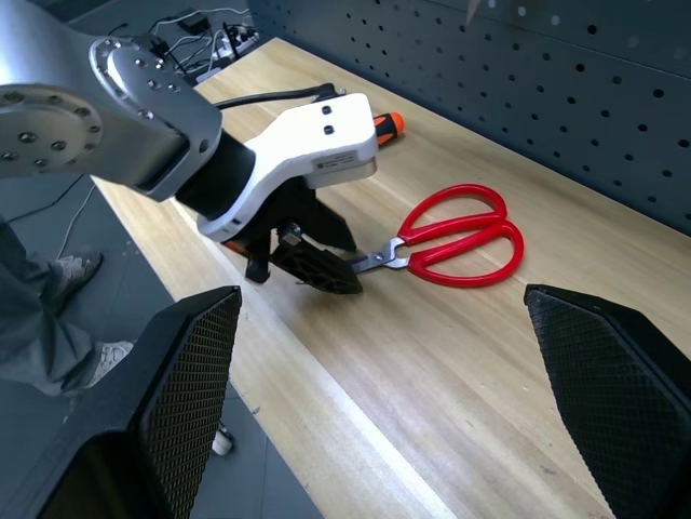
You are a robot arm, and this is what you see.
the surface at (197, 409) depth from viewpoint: 73 mm
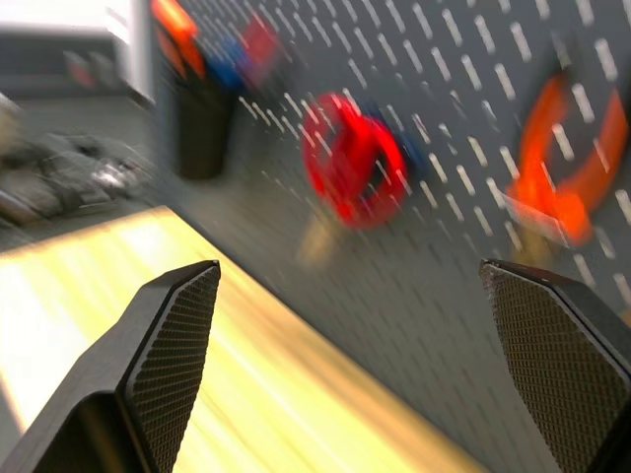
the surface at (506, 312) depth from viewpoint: 94 mm
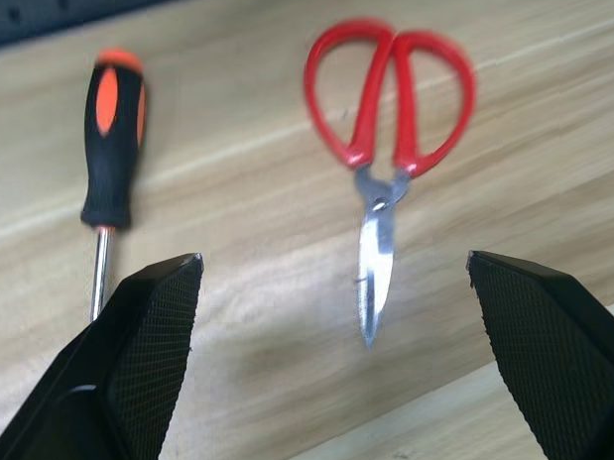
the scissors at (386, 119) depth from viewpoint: 203 mm
